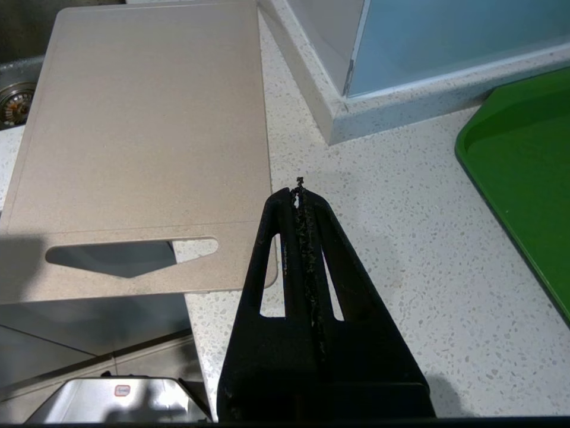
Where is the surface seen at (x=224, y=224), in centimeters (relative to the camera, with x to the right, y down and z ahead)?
(-5.4, 0.9, 33.9)

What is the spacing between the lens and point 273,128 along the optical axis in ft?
1.29

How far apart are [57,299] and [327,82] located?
11.92 inches

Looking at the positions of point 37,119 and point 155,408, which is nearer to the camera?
point 37,119

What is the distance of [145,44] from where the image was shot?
1.456ft

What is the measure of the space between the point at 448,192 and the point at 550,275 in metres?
0.10

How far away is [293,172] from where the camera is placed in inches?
14.59

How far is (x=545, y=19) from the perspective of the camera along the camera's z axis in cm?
36.1

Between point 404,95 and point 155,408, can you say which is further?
point 155,408

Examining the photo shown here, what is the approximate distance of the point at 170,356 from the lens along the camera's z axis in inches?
41.31

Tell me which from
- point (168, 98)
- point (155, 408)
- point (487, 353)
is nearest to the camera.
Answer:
point (487, 353)

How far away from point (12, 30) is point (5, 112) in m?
0.15

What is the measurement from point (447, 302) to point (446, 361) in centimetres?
4.6

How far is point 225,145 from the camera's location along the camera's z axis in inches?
14.89

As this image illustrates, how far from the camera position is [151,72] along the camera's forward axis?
422mm

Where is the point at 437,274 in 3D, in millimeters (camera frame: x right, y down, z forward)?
(125, 50, 326)

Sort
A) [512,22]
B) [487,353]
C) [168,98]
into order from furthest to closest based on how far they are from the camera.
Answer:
[168,98], [512,22], [487,353]

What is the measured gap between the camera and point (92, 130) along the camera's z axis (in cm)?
38.5

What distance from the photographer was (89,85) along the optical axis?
41.4 cm

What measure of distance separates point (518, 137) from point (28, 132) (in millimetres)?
501

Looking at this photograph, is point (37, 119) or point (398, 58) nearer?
point (398, 58)

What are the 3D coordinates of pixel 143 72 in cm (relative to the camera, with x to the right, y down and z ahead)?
(-16.1, -16.0, 42.2)

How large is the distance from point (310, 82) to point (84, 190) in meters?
0.24
